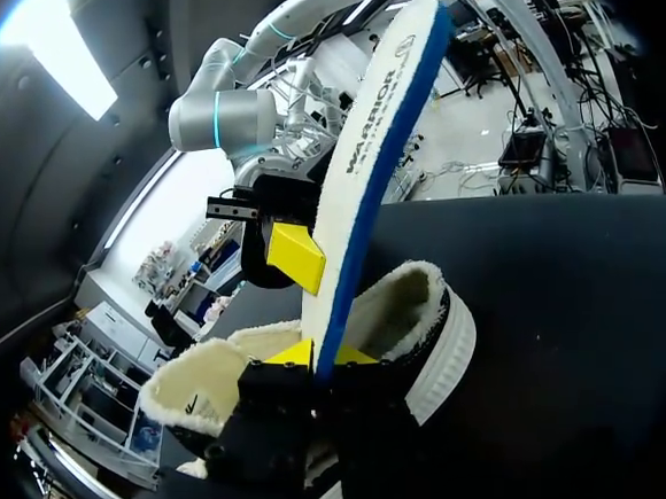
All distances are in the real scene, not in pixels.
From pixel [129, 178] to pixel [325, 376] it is 499 cm.
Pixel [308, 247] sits 11 cm from the camera.
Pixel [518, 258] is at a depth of 13 cm.
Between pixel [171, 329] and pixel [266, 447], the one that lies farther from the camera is pixel [171, 329].
